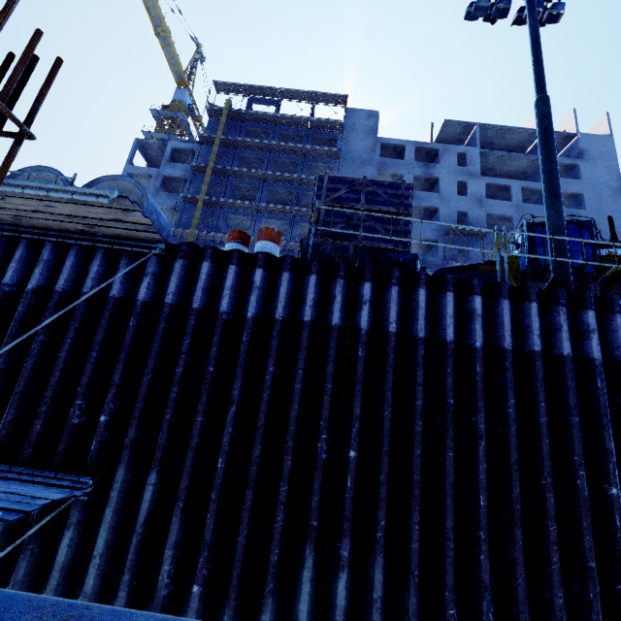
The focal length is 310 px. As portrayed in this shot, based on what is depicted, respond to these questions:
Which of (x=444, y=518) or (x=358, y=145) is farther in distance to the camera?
(x=358, y=145)

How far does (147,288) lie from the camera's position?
5621mm

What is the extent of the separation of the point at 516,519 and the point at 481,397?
1.76 meters

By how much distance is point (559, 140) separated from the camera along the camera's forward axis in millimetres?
38156

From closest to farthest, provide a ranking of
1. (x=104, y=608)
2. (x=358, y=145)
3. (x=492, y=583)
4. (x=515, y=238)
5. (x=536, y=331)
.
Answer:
(x=104, y=608), (x=492, y=583), (x=536, y=331), (x=515, y=238), (x=358, y=145)

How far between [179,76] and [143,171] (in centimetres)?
3010

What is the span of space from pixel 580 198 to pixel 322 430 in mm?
45715

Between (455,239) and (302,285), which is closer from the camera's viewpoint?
(302,285)

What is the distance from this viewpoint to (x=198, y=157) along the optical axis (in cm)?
3559

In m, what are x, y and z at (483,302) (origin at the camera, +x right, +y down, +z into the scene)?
(3.16, -0.15, 5.67)

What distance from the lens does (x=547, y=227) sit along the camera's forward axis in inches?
279

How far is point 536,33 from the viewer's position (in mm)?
8719

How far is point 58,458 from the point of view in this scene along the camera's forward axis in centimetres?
478

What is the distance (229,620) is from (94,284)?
565cm

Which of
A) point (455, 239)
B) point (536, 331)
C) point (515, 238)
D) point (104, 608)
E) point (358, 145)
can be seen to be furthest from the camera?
point (358, 145)

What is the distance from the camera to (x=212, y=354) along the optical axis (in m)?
5.27

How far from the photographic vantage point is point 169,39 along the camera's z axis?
4678 centimetres

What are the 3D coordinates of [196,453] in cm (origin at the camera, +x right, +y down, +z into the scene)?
(-178, 223, 484)

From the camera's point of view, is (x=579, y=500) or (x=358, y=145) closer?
(x=579, y=500)

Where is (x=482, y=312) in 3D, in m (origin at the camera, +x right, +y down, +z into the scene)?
(3.09, 0.04, 5.57)

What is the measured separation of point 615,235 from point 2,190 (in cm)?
1540

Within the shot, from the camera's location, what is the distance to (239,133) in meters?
36.3

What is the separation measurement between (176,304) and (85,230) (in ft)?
6.90
